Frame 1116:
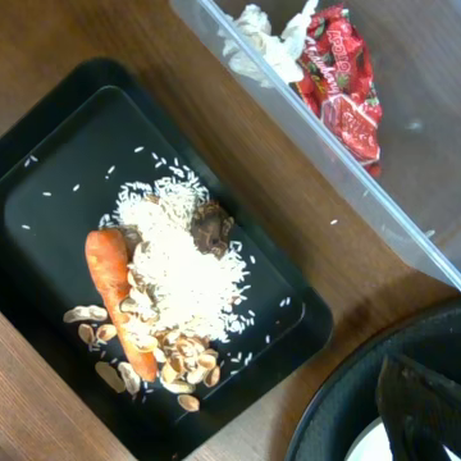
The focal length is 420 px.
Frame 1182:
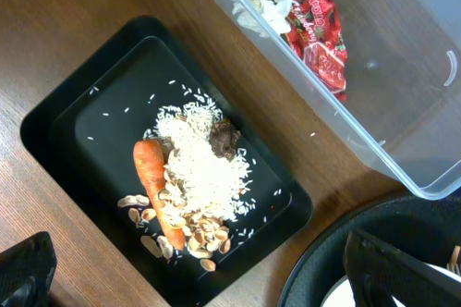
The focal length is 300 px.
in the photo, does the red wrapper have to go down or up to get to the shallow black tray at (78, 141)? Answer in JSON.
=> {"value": "down"}
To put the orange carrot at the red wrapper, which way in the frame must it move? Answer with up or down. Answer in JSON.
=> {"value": "up"}
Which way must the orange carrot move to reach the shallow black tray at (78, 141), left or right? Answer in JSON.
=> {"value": "left"}
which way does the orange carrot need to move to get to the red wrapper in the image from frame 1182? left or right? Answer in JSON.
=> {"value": "right"}
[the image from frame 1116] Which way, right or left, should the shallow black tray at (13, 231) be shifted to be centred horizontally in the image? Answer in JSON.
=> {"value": "right"}
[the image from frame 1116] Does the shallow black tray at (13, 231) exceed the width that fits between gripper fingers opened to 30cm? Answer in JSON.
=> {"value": false}
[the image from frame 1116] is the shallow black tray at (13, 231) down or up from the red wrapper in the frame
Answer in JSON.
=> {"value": "down"}
